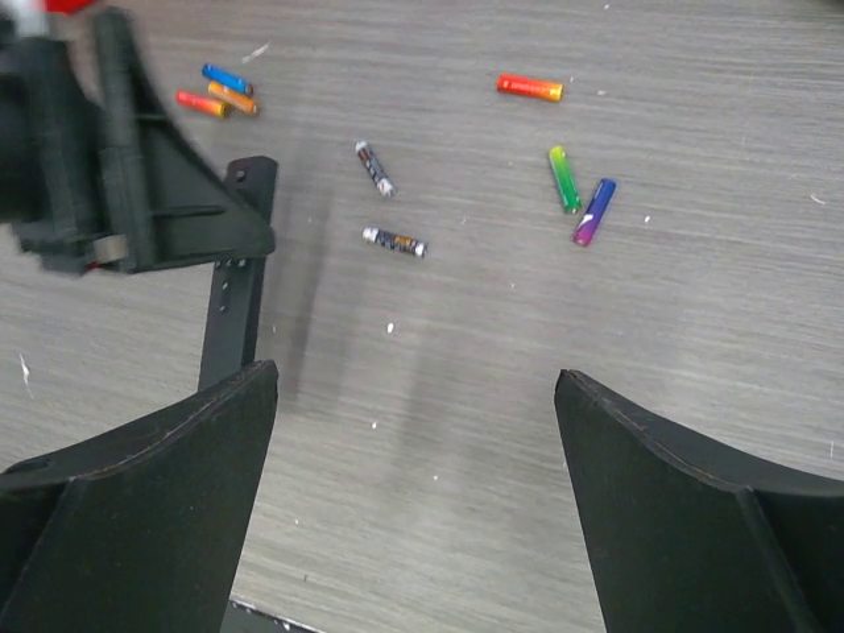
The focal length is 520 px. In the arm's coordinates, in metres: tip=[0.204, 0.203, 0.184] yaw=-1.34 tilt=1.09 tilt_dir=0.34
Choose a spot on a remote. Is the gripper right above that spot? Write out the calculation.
Remote: pixel (235, 310)
Going straight down, the gripper lands at: (477, 402)
Offset right in the picture ≈ -0.122 m
Offset up in the picture ≈ 0.046 m
Picture right, in the arm's axes = (cos(yaw), sin(yaw)) = (cos(-1.34), sin(-1.34)) = (0.229, -0.973)
Picture up, in the arm's axes = (-sin(yaw), cos(yaw)) = (0.973, 0.229)
Move = offset right × picture right + offset up × picture up = -0.122 × (0.229, -0.973) + 0.046 × (0.973, 0.229) = (0.017, 0.129) m
Target = tip + move = (0.204, 0.203) + (0.017, 0.129) = (0.221, 0.332) m
Length of the move = √(0.017² + 0.129²) = 0.130 m
Lined up (within 0.02 m)? 0.130 ≥ 0.02, so no
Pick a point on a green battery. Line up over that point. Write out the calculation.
Green battery: pixel (565, 178)
Going straight down, the gripper lands at: (477, 402)
Offset right in the picture ≈ 0.058 m
Offset up in the picture ≈ 0.136 m
Picture right, in the arm's axes = (cos(yaw), sin(yaw)) = (cos(-1.34), sin(-1.34)) = (0.229, -0.973)
Picture up, in the arm's axes = (-sin(yaw), cos(yaw)) = (0.973, 0.229)
Move = offset right × picture right + offset up × picture up = 0.058 × (0.229, -0.973) + 0.136 × (0.973, 0.229) = (0.146, -0.025) m
Target = tip + move = (0.204, 0.203) + (0.146, -0.025) = (0.350, 0.178) m
Length of the move = √(0.146² + (-0.025)²) = 0.148 m
Lined up to begin with (within 0.02 m)? 0.148 ≥ 0.02, so no
